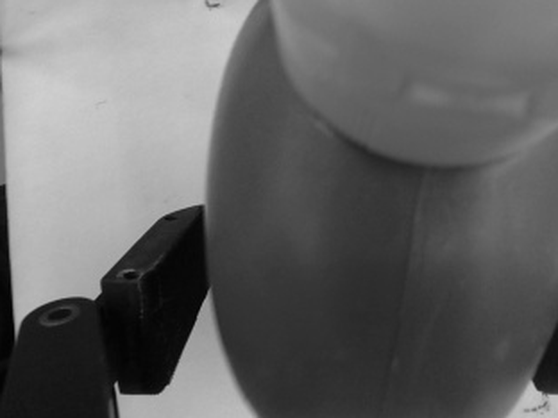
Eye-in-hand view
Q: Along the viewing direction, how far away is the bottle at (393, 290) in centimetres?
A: 6.7cm
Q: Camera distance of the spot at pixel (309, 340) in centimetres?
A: 7.1cm
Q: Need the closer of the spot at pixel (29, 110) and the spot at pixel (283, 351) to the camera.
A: the spot at pixel (283, 351)
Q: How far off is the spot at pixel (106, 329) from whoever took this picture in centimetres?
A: 7.0cm
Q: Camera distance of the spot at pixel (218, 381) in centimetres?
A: 19.2cm
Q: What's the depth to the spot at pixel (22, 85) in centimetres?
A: 25.8cm
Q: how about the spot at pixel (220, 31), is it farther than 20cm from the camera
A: yes
